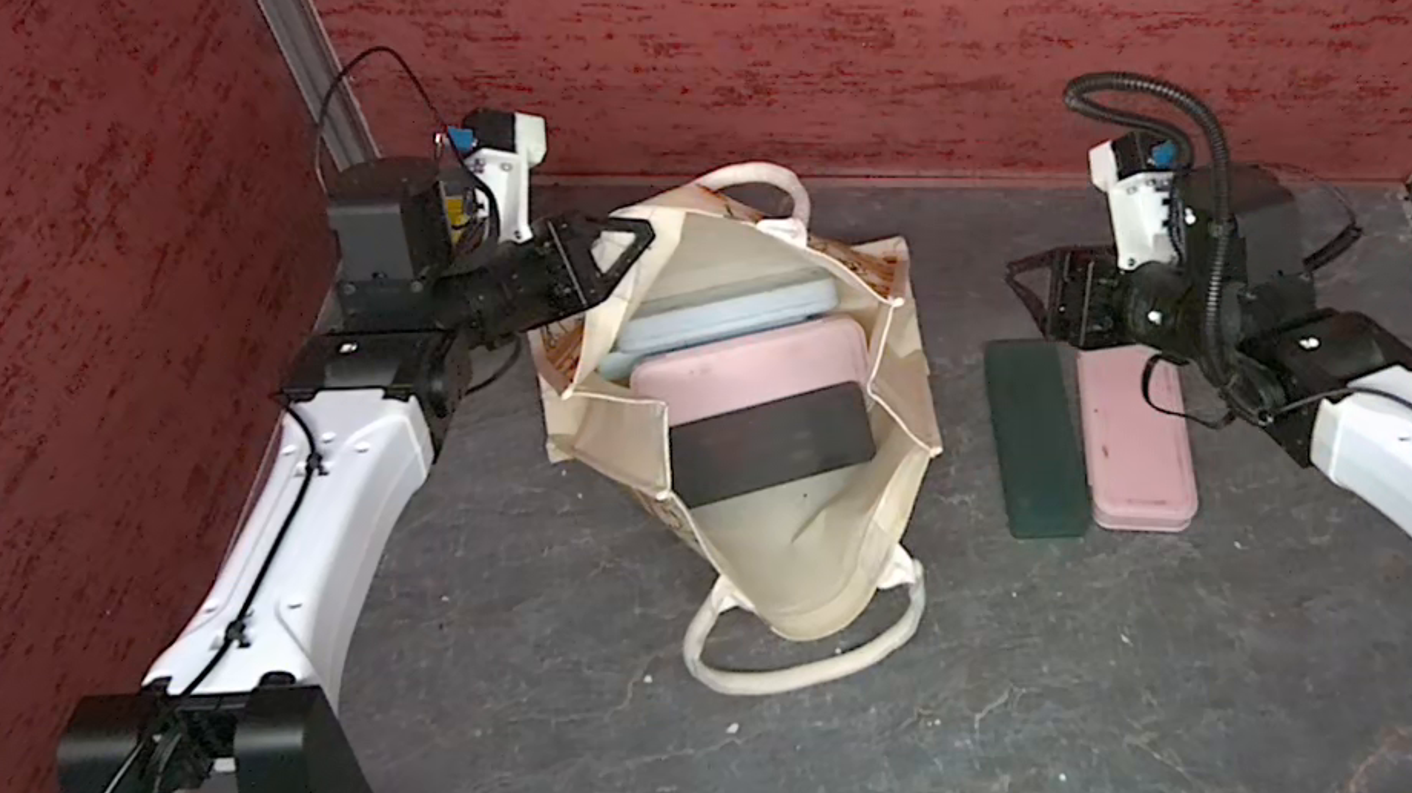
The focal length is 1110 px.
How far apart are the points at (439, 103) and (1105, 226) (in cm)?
76.6
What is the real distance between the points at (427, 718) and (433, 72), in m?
0.641
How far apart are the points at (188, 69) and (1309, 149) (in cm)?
110.2
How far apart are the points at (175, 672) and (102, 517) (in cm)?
49.4
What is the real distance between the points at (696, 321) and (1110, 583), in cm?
41.9
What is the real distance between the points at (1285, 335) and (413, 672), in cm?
70.6
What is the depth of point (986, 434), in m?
1.030
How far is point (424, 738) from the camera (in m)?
0.855
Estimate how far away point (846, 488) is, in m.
0.939
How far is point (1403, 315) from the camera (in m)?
1.132
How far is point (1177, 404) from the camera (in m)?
1.026
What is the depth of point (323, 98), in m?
1.145
